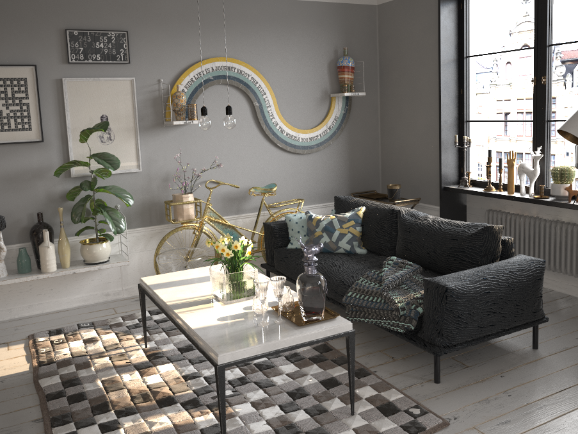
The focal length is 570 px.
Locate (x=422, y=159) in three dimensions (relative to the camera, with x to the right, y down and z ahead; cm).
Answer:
(131, -57, 554)

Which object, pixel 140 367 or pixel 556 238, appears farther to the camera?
pixel 556 238

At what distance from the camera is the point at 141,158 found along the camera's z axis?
4.92 metres

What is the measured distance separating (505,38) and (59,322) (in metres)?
43.3

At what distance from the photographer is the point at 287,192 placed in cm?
565

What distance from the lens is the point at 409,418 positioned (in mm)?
2877

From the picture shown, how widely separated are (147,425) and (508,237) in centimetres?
246

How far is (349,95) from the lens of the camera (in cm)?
552

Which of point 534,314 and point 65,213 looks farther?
point 65,213

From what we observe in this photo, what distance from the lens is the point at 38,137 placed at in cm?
449

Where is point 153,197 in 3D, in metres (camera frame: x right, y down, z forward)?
(-1.20, -0.17, 5.02)

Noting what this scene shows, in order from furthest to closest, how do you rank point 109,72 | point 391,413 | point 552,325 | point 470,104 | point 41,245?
point 470,104
point 109,72
point 41,245
point 552,325
point 391,413

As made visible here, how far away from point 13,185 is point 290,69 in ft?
8.81

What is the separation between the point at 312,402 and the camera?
3080mm

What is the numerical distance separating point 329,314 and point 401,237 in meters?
1.40

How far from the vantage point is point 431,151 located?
5.41m

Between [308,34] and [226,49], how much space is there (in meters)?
0.89

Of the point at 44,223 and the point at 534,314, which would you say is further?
the point at 44,223

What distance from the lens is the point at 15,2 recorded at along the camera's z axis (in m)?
4.29

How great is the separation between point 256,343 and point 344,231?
80.2 inches

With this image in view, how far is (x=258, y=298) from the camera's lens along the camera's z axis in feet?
9.27

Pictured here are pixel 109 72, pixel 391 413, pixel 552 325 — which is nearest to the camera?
pixel 391 413

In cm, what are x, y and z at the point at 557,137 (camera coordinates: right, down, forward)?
(1854, -548, 3873)
